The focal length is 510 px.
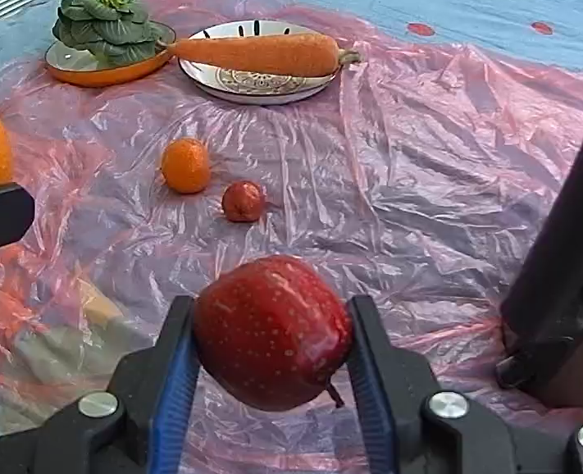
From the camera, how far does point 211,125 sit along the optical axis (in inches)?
18.53

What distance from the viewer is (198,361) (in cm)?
11.6

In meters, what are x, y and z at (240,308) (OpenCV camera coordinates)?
(-0.010, 0.015, 0.104)

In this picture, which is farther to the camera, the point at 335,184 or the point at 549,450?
the point at 335,184

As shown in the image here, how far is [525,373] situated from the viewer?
281 millimetres

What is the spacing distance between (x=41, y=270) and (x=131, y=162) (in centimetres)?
13.3

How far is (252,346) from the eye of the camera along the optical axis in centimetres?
10.2

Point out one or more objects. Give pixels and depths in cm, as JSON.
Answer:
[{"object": "red apple", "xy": [272, 331], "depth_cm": 10.1}]

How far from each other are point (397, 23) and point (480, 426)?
0.69m

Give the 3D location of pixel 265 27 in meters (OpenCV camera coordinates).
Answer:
(-0.033, -0.274, 0.621)

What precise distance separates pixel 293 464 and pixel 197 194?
0.23m

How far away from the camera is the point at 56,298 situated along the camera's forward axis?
1.059 ft

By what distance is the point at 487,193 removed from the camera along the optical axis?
39.3 cm

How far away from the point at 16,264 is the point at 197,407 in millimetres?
178

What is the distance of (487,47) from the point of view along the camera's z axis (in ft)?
2.11

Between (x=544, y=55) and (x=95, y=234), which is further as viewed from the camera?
(x=544, y=55)

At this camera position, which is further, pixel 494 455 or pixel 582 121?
pixel 582 121

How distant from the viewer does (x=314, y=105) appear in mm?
508
